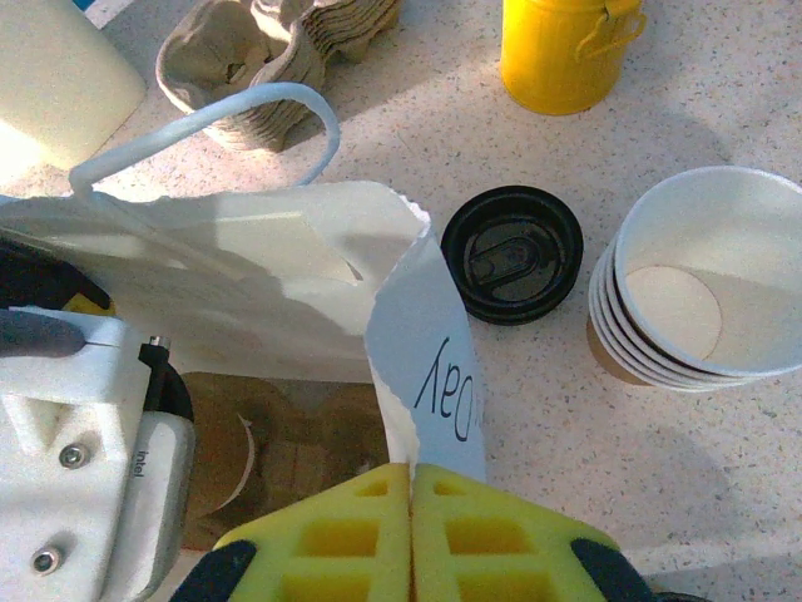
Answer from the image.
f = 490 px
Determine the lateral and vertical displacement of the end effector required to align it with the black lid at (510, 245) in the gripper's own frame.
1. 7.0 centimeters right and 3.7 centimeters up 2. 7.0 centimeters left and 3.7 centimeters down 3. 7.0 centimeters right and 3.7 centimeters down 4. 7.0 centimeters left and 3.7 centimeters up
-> 3
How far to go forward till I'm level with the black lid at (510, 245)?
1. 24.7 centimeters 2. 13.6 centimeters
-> 1
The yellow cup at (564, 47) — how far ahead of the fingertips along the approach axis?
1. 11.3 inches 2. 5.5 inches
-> 1
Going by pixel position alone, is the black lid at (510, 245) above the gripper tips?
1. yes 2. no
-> 1
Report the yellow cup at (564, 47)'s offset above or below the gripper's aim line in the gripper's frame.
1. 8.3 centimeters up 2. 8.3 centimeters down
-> 1
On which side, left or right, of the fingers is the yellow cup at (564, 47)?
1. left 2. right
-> 2
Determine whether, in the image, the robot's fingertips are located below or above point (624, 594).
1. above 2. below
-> 1
